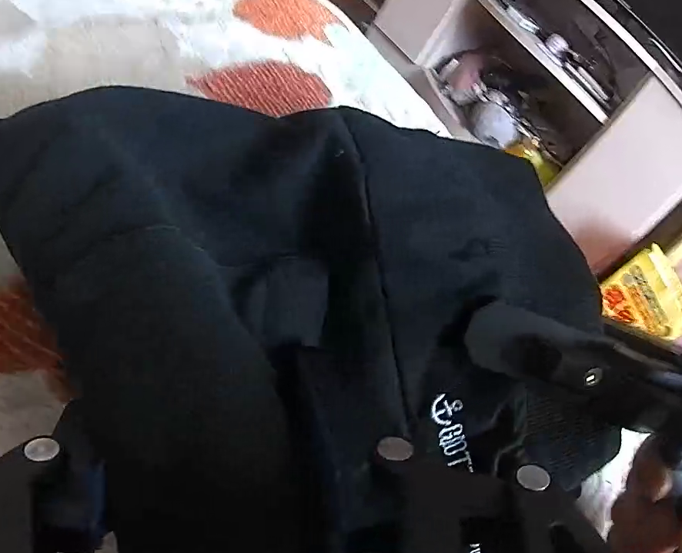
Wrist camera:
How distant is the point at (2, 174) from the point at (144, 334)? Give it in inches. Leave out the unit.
2.9
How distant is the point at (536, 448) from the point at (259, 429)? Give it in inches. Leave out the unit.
3.8
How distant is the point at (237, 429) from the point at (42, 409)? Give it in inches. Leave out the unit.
3.1
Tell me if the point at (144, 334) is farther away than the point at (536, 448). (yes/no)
No.
